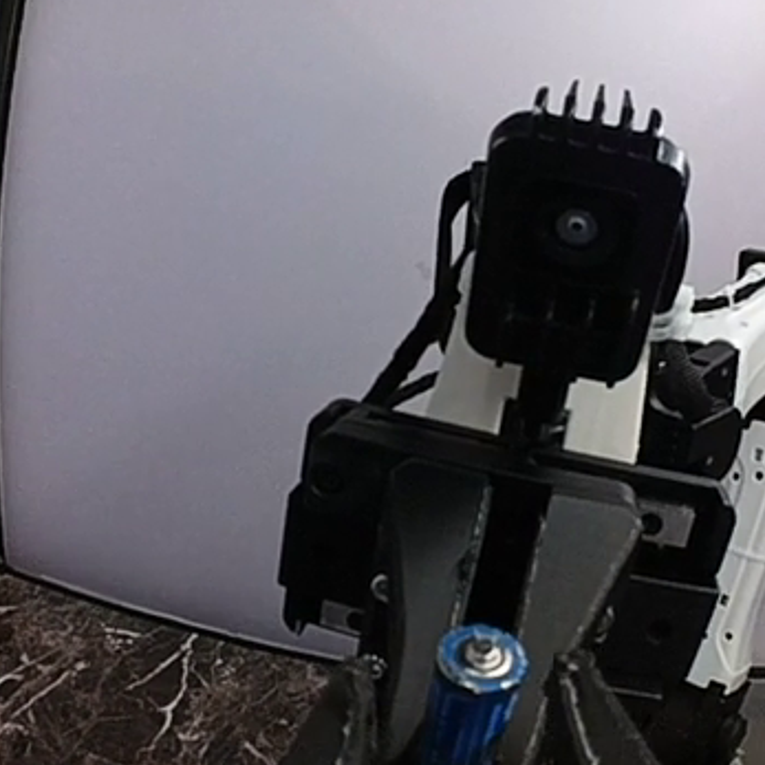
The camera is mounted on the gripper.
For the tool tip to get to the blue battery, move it 0.002 m to the right, 0.014 m up and 0.007 m back.
